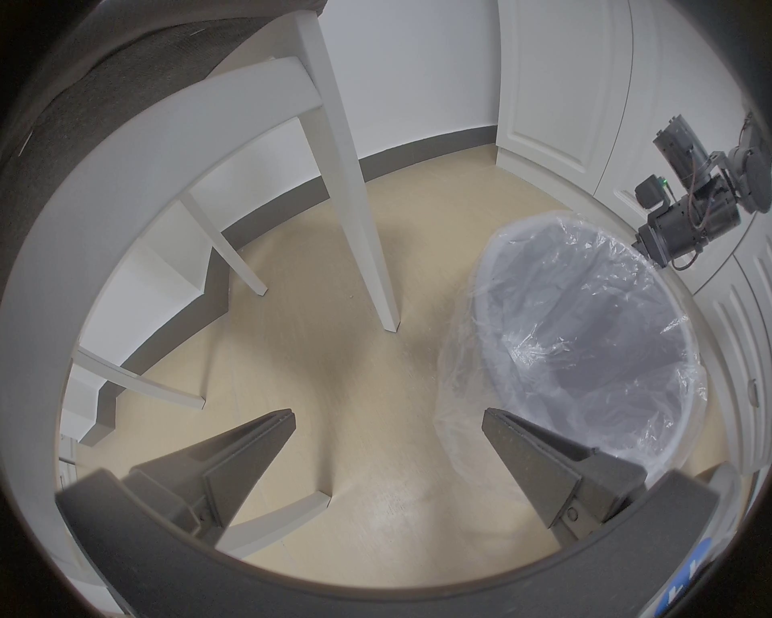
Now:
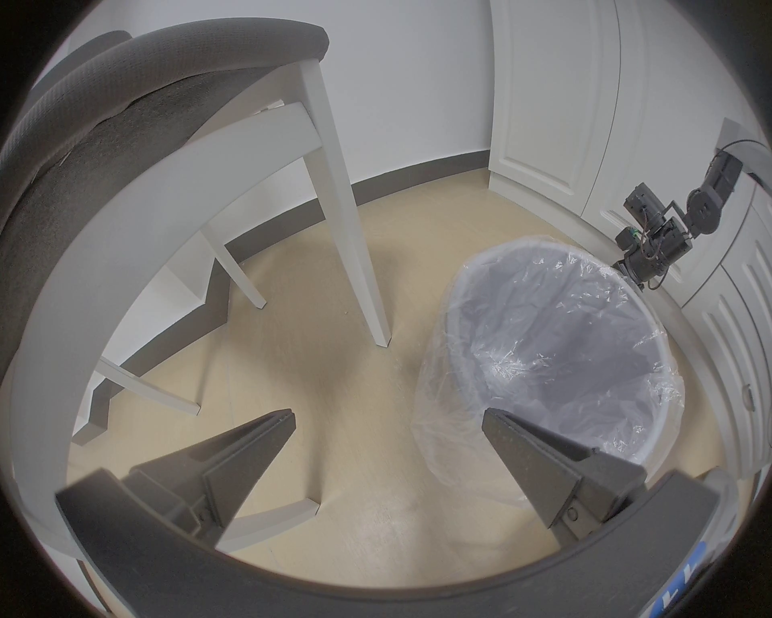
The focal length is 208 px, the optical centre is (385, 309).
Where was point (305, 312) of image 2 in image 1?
[309, 297]
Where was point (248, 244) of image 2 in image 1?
[247, 230]
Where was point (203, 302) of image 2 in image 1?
[202, 292]
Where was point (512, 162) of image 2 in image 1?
[521, 137]
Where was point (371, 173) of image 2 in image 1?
[373, 149]
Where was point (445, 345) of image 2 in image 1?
[475, 334]
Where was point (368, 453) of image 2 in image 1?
[380, 444]
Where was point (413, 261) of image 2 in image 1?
[420, 240]
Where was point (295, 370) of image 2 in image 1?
[300, 359]
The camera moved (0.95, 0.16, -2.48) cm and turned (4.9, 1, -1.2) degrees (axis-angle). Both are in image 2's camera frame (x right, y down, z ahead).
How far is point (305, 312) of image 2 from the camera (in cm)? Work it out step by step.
In image 1: (309, 297)
Lens distortion: small
With the camera's turn undone = (309, 297) rotated by (-4.9, -1, 1.2) degrees = (305, 313)
Parallax in y = 313 - 312 = 1 px, too small to triangulate
Depth by eye ~ 49.5 cm
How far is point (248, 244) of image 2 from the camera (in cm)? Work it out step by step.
In image 1: (247, 230)
Lens distortion: too large to triangulate
Depth by eye ~ 66.1 cm
